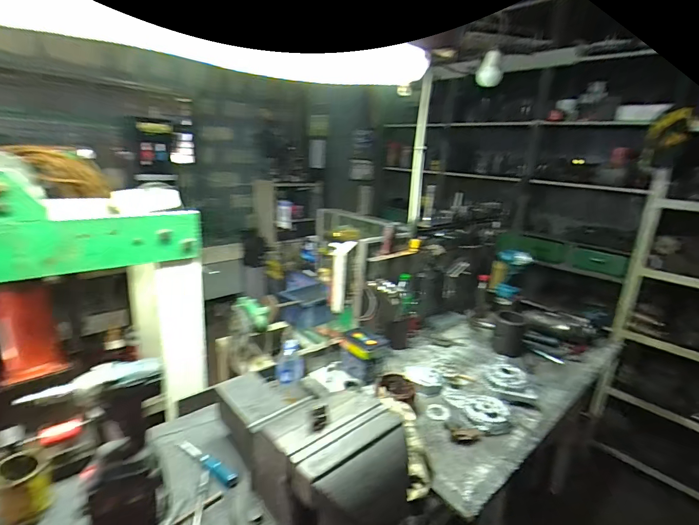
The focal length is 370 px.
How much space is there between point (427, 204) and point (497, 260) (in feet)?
1.80

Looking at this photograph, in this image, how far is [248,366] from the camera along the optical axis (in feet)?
4.27

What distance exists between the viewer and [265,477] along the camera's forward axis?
0.72 meters

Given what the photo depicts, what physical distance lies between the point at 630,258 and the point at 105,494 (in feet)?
7.72

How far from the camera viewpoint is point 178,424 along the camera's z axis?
3.165 feet

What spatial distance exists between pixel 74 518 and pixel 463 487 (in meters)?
0.77

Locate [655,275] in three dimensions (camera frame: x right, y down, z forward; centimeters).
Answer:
(151.3, 6.2, 183.4)

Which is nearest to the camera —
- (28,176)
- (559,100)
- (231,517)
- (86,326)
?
(231,517)

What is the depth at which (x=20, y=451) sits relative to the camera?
0.69m

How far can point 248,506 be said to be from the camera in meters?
0.72

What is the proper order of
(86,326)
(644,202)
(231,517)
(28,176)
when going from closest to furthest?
(231,517) < (28,176) < (86,326) < (644,202)

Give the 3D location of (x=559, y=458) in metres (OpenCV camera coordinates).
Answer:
(1.145, 1.072, 2.028)

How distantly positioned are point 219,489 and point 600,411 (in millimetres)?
2269

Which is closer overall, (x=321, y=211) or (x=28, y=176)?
(x=28, y=176)

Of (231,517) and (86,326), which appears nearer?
(231,517)

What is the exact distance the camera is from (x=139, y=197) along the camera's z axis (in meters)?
1.05

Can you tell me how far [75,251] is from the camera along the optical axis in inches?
33.40

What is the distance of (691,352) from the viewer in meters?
1.82

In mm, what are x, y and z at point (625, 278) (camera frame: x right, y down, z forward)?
(1515, 86, 2035)

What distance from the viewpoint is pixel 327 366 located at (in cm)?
121.5

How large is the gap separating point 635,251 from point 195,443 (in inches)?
84.89

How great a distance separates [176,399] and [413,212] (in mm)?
1002

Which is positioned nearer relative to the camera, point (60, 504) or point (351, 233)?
point (60, 504)
